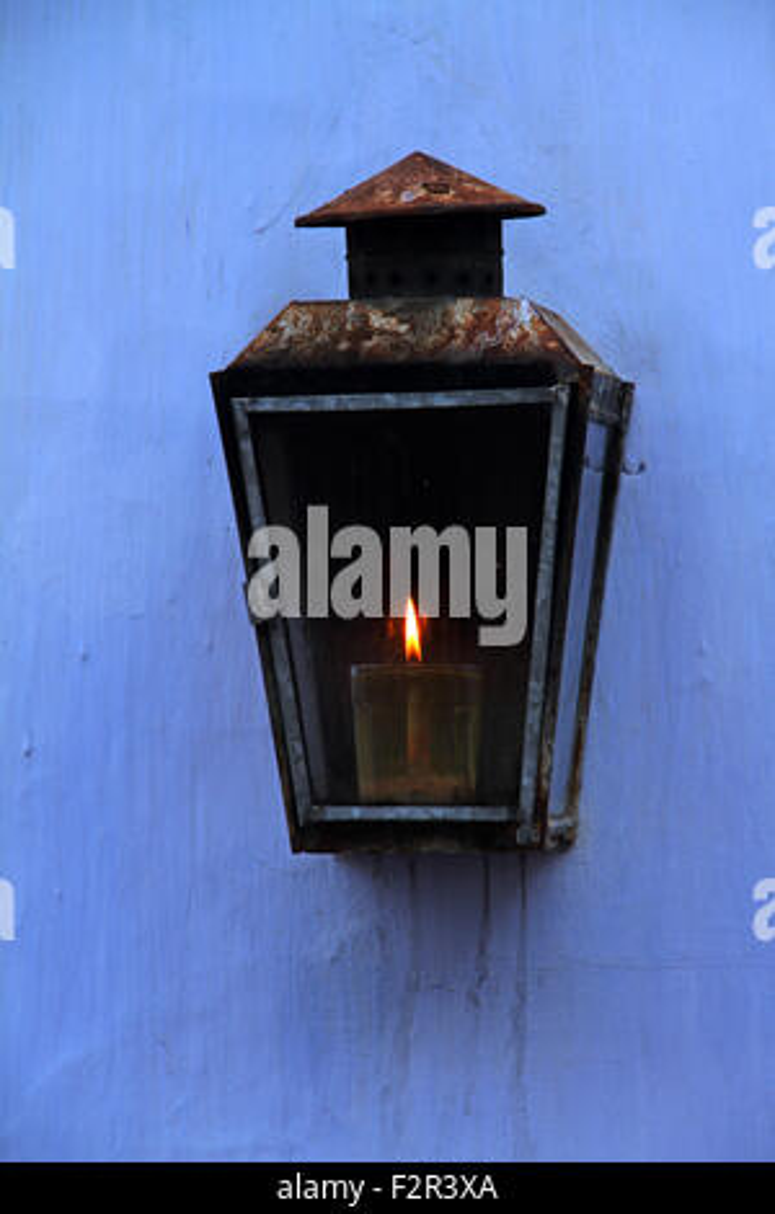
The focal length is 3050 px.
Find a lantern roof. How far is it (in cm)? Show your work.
Pixel: (417, 334)
Edges: (238, 355), (579, 337)
Apparent span = √((579 - 238)² + (355 - 337)²) = 341 px
Physical span ≈ 19.6 cm
Depth = focal length · physical span / apparent span = 3050 · 19.6 / 341 = 175.3 cm
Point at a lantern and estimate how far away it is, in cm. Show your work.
Pixel: (430, 489)
Edges: (414, 153), (435, 845)
Apparent span = √((435 - 414)² + (845 - 153)²) = 692 px
Physical span ≈ 40.3 cm
Depth = focal length · physical span / apparent span = 3050 · 40.3 / 692 = 177.6 cm
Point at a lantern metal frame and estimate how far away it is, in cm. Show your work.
Pixel: (445, 365)
Edges: (414, 153), (481, 845)
Apparent span = √((481 - 414)² + (845 - 153)²) = 695 px
Physical span ≈ 40.3 cm
Depth = focal length · physical span / apparent span = 3050 · 40.3 / 695 = 176.9 cm
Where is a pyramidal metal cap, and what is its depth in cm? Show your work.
Pixel: (419, 197)
Edges: (295, 220), (538, 202)
Apparent span = √((538 - 295)² + (220 - 202)²) = 244 px
Physical span ≈ 14.2 cm
Depth = focal length · physical span / apparent span = 3050 · 14.2 / 244 = 177.5 cm
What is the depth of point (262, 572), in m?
1.776
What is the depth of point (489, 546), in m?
1.781
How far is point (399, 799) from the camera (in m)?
1.770
